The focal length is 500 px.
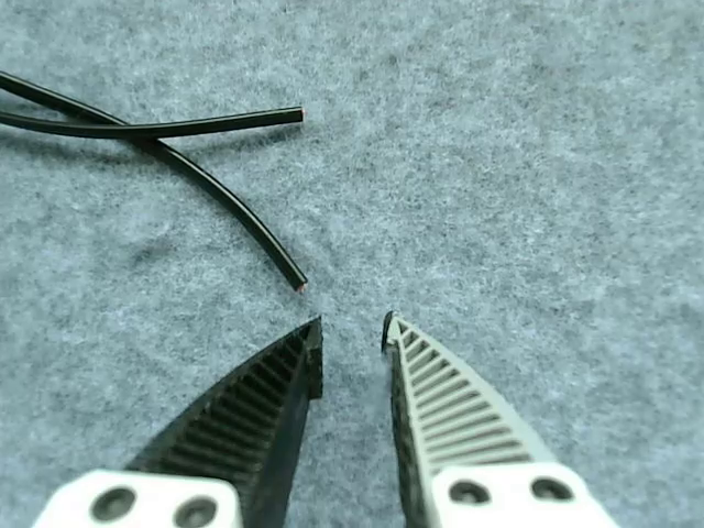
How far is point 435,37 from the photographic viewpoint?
14.1 centimetres

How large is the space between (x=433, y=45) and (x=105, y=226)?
10.5 centimetres

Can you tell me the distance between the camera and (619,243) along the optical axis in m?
0.137

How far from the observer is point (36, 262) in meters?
0.139

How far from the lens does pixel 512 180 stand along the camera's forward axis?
0.138m

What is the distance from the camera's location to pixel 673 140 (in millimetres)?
138

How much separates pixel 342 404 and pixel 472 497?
0.063 meters

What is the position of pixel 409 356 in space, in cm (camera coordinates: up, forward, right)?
(-2.1, 11.1, 1.3)

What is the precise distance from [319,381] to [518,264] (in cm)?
6.3

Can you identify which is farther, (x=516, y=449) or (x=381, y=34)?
(x=381, y=34)

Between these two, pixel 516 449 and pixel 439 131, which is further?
pixel 439 131

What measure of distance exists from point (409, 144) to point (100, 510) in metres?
0.110

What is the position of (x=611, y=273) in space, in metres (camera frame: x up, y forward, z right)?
(-0.002, 0.136, 0.071)

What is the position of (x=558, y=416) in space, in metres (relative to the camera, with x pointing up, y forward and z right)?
(-0.041, 0.134, 0.055)

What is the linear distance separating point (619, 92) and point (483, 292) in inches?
2.67

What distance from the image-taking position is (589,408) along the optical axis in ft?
0.439

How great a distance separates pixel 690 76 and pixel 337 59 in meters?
0.099

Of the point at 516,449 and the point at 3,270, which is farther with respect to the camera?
the point at 3,270

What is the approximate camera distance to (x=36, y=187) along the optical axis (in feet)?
0.463

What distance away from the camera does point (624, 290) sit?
136 millimetres

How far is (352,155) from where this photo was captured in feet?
0.457
